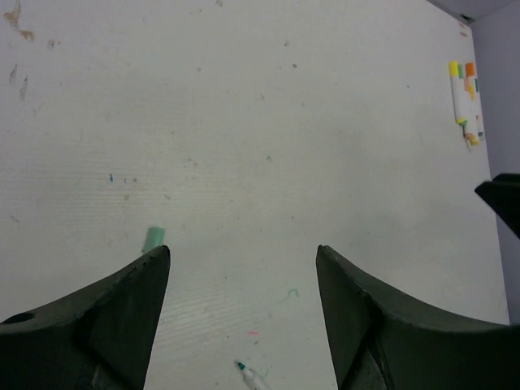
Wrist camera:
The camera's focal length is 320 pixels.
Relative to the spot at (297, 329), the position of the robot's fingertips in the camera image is higher.
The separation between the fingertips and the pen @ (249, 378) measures 8.3 in.
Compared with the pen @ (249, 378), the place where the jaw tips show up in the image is higher.
